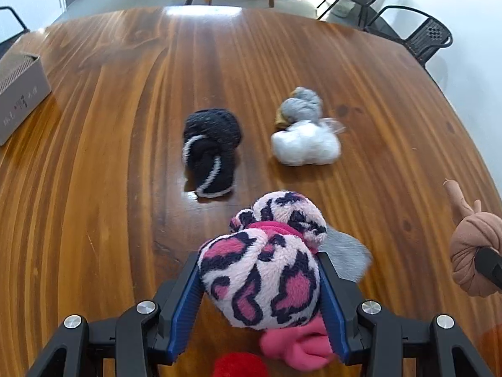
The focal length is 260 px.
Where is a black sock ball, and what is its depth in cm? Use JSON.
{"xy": [212, 152], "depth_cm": 21.0}
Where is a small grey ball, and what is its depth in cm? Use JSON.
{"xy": [303, 104], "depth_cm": 25.8}
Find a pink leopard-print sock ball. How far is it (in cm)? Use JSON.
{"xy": [261, 274], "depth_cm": 8.9}
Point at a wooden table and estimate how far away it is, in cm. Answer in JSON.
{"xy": [86, 190], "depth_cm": 20.1}
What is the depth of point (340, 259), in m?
0.17
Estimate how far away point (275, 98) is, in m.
0.31
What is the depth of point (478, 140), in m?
1.26
